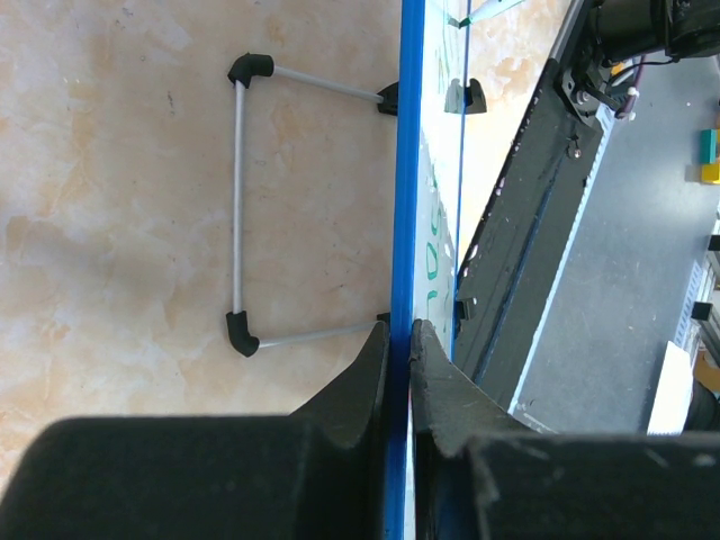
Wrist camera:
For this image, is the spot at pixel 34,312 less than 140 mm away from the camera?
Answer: no
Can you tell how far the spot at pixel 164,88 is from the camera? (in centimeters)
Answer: approximately 23.8 cm
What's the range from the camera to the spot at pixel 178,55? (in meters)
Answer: approximately 0.240 m
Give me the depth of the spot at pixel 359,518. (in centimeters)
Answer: approximately 5.9 cm
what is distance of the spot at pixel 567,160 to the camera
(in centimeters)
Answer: approximately 45.7 cm
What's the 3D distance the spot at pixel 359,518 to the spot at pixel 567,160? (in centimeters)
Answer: approximately 46.7 cm
